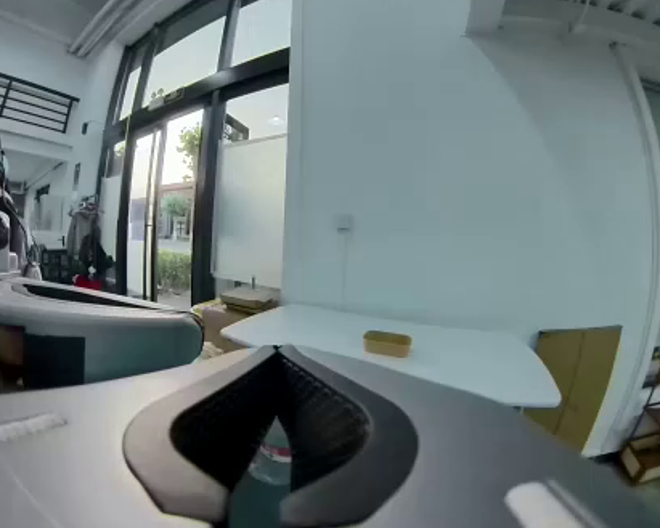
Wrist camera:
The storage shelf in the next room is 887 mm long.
Input: What's the camera's distance to the spot at <183, 288>? A rough figure will do.
Output: 2.3 meters
Input: What's the distance from my viewpoint to the small tan container at <389, 342>? A rough figure will do.
Output: 0.9 meters
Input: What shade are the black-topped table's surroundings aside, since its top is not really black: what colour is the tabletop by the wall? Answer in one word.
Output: White
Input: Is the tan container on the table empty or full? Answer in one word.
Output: Empty
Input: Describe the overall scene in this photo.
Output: This is a bright indoor room with pale walls and tall dark-framed windows and doors that look out onto greenery. A white table with rounded corners stands against the wall, and a brown panel leans beside it. Parts of a grey gripper fill the foreground.
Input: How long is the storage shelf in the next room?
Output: The storage shelf in the next room is 887 mm long.
